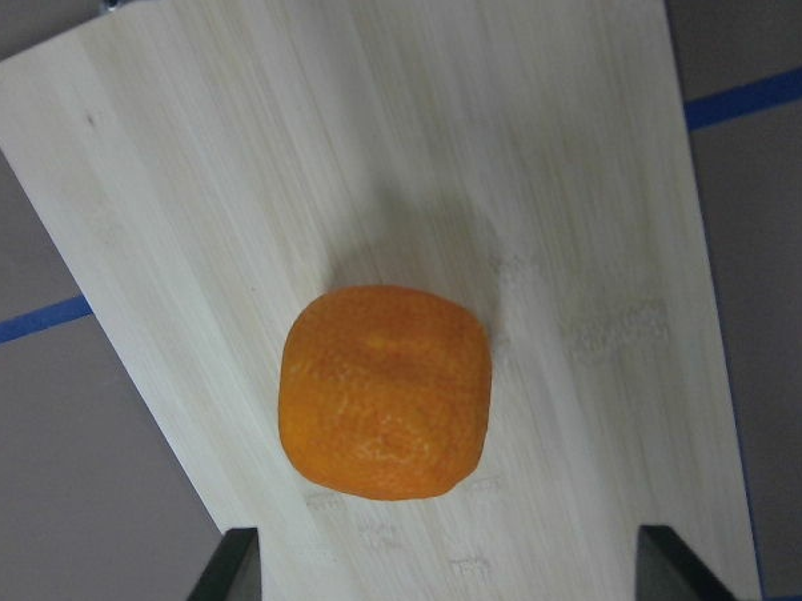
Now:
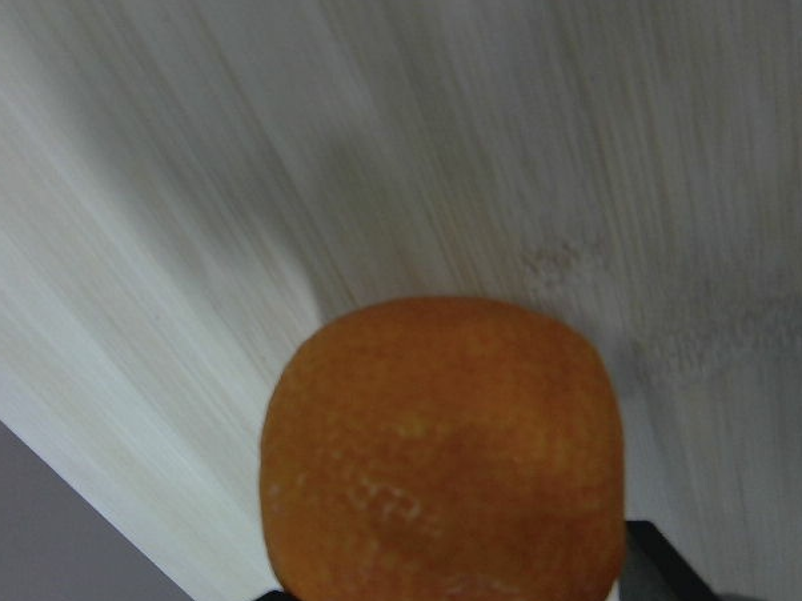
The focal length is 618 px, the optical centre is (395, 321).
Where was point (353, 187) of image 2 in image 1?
[390, 210]
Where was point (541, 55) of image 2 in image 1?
[501, 142]
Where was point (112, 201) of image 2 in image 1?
[242, 210]
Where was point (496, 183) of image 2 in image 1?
[474, 213]
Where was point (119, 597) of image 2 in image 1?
[164, 544]
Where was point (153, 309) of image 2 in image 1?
[252, 284]
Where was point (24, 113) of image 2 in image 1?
[203, 153]
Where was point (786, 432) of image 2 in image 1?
[666, 403]
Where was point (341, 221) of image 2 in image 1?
[380, 232]
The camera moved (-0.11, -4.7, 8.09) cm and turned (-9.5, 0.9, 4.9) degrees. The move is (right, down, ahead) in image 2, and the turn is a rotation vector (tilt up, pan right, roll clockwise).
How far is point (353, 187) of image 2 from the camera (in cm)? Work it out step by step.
Same point in image 1: (390, 210)
Lens distortion: small
Corrected for the turn = (390, 210) rotated by (9.5, -0.9, -4.9) degrees = (365, 101)
Shift in y = 101 - 187 = -86 px
Pixels from centre = 101 - 321 = -220 px
Depth = (focal length · move down - pixels from centre · move ahead) / shift = (618 · (-4.7) - (-220) · 8.09) / (-86) = (-2904.6 - (-1779.8)) / (-86) = -1124.8 / (-86) = 13.1 cm
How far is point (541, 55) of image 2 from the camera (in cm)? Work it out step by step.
Same point in image 1: (501, 142)
Lens distortion: small
Corrected for the turn = (501, 142) rotated by (9.5, -0.9, -4.9) degrees = (477, 16)
Shift in x = 477 - 541 = -64 px
Pixels from centre = 477 - 395 = 82 px
Depth = (focal length · move right - pixels from centre · move ahead) / shift = (618 · (-0.11) - 82 · 8.09) / (-64) = (-67.98 - 663.38) / (-64) = -731.36 / (-64) = 11.4 cm
